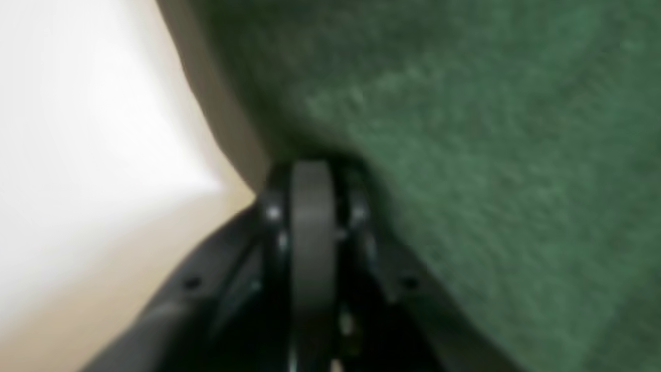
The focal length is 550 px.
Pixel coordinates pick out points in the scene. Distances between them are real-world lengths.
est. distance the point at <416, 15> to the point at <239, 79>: 3.9 centimetres
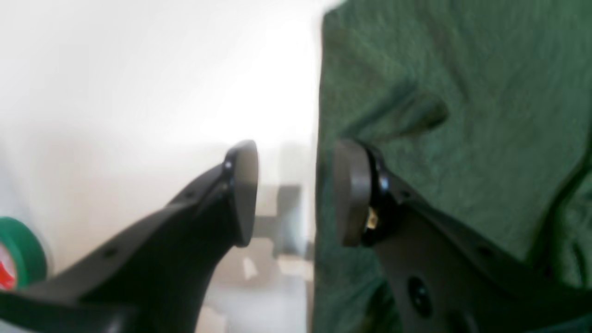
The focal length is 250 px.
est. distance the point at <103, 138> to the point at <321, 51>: 12.9 centimetres
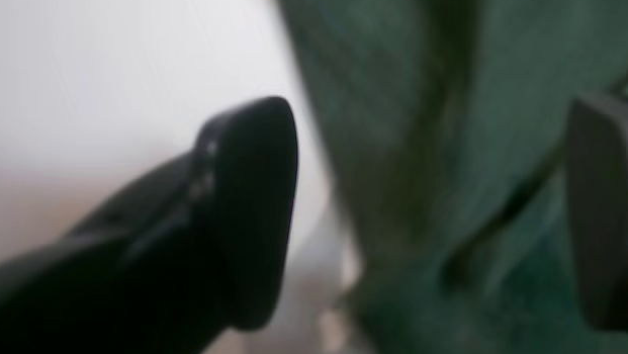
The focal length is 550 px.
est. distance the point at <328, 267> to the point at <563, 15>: 12.8 centimetres
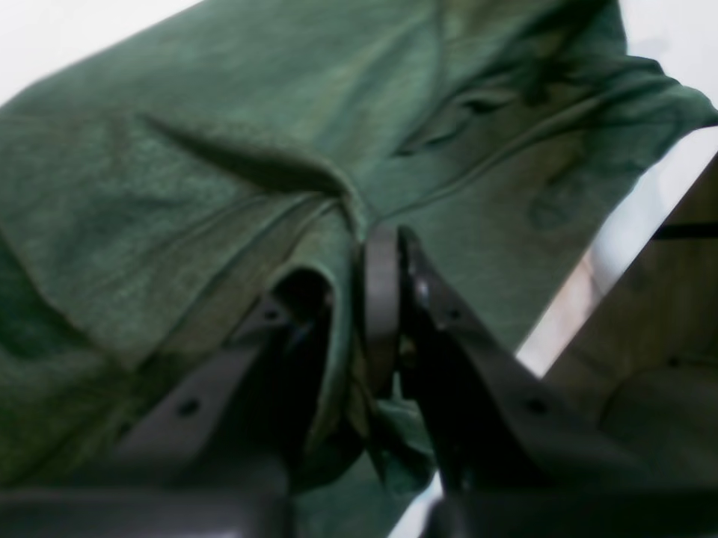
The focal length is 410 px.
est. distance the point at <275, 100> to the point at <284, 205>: 4.8 centimetres
